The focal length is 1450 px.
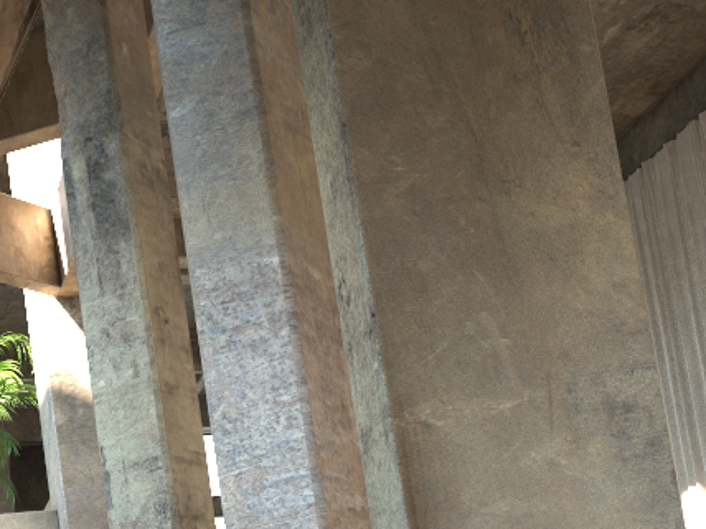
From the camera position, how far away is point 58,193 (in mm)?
11639

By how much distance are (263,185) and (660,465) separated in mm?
1925

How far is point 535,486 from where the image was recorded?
5.07m

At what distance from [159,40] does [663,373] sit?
15016 millimetres

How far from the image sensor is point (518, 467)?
5.07 meters

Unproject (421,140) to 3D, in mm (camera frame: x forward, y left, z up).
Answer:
(5422, -250, 433)

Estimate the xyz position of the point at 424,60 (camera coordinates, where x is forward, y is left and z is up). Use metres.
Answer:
(5.55, -0.27, 0.73)

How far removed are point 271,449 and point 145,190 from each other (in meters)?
2.43

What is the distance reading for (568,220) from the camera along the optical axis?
18.1 ft

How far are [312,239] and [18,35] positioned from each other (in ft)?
13.3

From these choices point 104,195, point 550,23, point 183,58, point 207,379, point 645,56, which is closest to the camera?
point 207,379

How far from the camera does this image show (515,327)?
5.27m

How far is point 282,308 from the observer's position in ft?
13.7

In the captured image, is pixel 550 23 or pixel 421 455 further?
pixel 550 23

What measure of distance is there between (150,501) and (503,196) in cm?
184

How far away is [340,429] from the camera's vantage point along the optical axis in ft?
13.9

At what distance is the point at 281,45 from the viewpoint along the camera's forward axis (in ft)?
15.2

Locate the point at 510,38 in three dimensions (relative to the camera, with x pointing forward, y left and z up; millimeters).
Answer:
(5707, -596, 828)

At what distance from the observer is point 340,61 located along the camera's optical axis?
17.8 ft

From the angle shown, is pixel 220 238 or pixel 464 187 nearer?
pixel 220 238

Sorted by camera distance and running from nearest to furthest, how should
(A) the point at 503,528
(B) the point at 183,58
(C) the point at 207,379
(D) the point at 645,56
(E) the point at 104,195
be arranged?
1. (C) the point at 207,379
2. (B) the point at 183,58
3. (A) the point at 503,528
4. (E) the point at 104,195
5. (D) the point at 645,56

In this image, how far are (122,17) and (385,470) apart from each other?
2.54m
